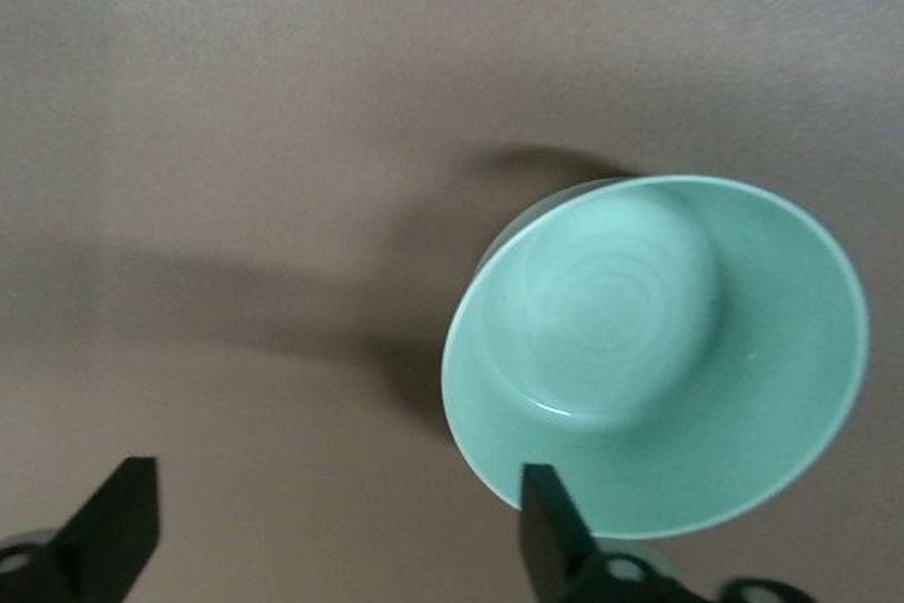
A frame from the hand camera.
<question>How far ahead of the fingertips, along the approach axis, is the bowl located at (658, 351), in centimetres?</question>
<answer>Approximately 7.0cm.</answer>
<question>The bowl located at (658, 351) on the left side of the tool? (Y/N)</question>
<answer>N.</answer>
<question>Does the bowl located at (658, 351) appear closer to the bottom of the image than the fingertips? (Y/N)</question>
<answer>N.</answer>
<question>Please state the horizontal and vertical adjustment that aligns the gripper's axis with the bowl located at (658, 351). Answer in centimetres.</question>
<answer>Right 11.1cm; up 2.2cm.</answer>
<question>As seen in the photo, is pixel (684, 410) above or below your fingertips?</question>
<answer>Above.</answer>
